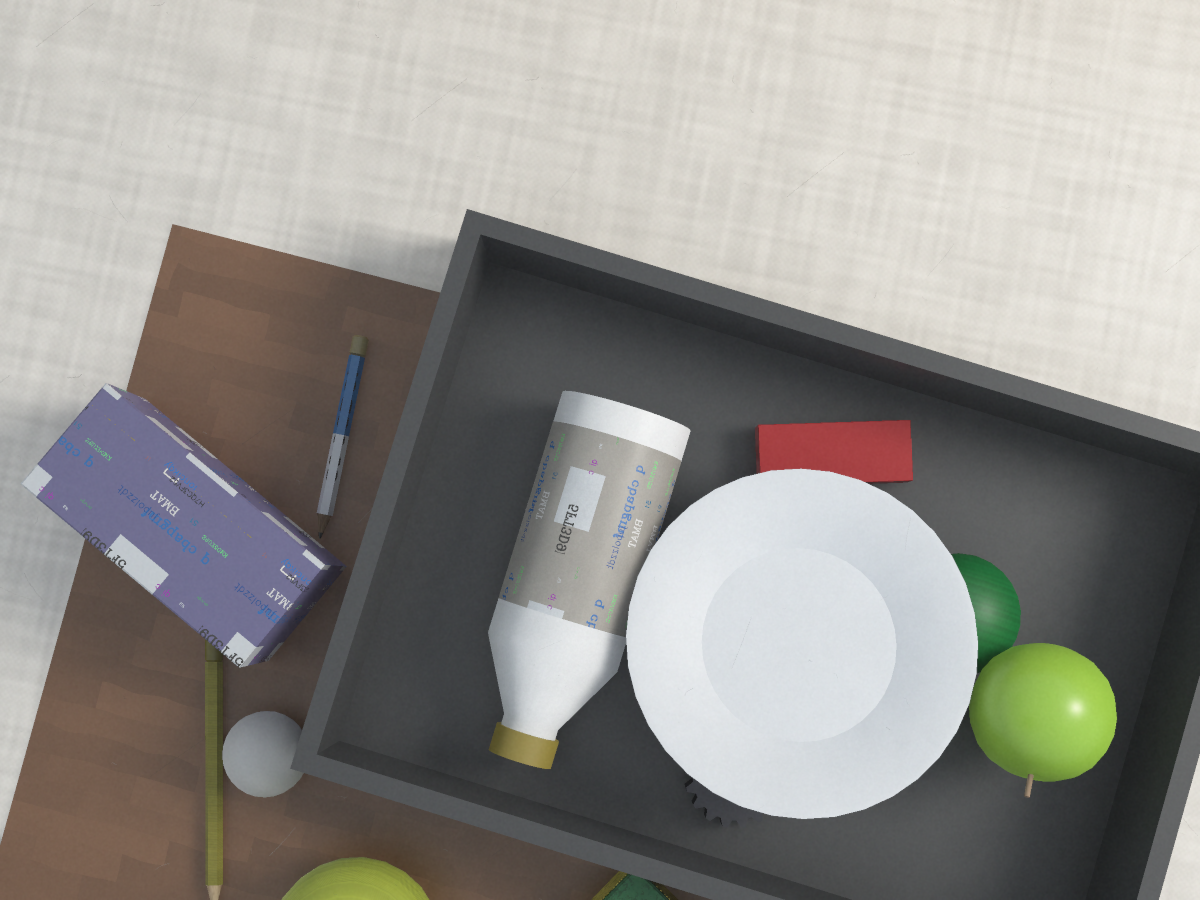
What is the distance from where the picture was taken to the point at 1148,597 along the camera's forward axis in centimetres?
89.0

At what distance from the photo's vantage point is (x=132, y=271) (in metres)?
0.91

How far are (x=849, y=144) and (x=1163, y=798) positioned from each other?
13.46 inches

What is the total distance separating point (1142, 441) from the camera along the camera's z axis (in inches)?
33.05

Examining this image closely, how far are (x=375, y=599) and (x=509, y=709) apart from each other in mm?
80

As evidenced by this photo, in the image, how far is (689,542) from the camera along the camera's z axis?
2.762 feet

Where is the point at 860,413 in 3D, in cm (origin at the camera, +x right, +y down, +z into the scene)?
(12.6, -1.8, 89.7)

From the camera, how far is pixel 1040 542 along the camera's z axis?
892 millimetres

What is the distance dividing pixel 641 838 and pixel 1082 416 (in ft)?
0.92

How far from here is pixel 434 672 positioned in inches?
34.92

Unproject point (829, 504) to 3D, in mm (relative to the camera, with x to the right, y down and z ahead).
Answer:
(105, 25, 847)

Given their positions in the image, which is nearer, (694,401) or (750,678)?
(750,678)

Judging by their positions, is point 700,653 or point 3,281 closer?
point 700,653

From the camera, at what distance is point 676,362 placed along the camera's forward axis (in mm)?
898

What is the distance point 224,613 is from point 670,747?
0.674ft

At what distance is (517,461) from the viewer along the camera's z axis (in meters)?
0.89

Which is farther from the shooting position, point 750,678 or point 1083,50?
point 1083,50
